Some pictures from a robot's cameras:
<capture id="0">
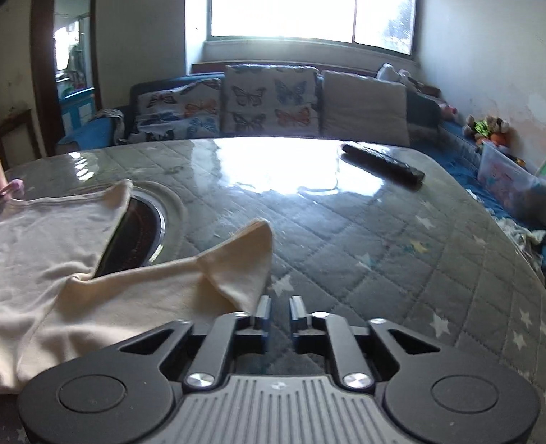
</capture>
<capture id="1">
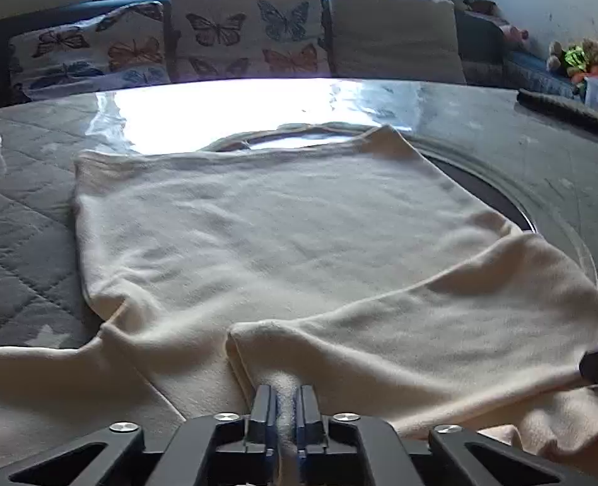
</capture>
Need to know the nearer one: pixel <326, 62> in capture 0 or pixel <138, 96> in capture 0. pixel <138, 96> in capture 0
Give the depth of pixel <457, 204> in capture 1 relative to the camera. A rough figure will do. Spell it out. thirty-four centimetres
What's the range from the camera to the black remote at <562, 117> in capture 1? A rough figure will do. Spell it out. sixty-three centimetres
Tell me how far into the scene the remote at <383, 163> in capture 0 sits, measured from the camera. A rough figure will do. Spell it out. forty-three centimetres
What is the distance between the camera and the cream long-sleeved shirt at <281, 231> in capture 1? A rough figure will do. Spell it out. twenty-nine centimetres
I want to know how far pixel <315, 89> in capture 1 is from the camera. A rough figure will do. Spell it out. fifty-eight centimetres
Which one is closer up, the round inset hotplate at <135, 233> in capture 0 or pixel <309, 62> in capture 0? the round inset hotplate at <135, 233> in capture 0
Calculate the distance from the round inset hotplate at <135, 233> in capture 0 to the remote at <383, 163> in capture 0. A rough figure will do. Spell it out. forty centimetres
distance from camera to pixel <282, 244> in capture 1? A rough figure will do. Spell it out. twenty-eight centimetres
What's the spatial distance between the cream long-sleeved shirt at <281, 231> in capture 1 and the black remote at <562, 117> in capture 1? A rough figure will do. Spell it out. fifty-seven centimetres
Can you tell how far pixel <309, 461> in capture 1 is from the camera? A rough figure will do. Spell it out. ten centimetres
